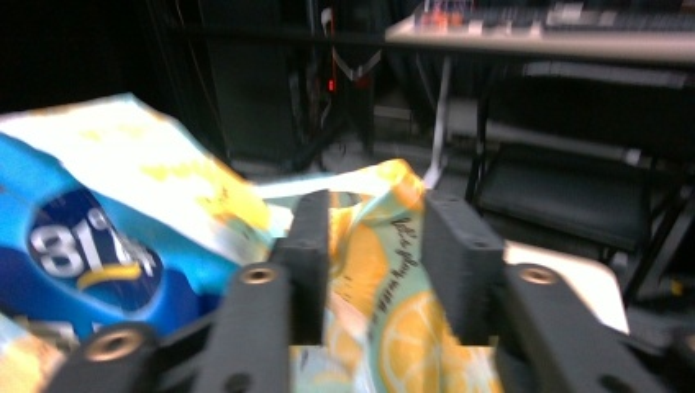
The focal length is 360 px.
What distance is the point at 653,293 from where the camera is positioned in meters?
1.067

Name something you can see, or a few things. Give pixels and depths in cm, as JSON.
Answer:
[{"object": "lemon fabric", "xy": [372, 277], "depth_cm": 13.9}, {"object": "chip packet", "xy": [90, 246], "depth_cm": 15.4}]

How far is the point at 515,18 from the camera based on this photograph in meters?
1.222

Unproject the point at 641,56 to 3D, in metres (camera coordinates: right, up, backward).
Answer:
(0.646, 0.307, -0.775)

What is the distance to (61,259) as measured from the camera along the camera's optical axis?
156 millimetres

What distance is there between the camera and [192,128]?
1.521 metres

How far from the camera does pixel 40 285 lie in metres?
0.161

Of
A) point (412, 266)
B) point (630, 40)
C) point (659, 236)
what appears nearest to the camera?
point (412, 266)

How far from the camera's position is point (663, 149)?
27.48 inches

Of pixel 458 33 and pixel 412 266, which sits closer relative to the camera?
pixel 412 266

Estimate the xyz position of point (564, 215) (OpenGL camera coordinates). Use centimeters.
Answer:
(51.1, -4.5, -83.0)

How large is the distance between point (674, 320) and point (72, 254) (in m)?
1.429

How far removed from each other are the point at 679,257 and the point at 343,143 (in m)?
1.533

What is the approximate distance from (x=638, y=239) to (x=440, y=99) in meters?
0.983

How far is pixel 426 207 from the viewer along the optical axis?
9.7 centimetres

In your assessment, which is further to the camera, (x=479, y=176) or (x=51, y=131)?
(x=479, y=176)

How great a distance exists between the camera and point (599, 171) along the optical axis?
3.162 feet

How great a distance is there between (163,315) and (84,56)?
144.8cm
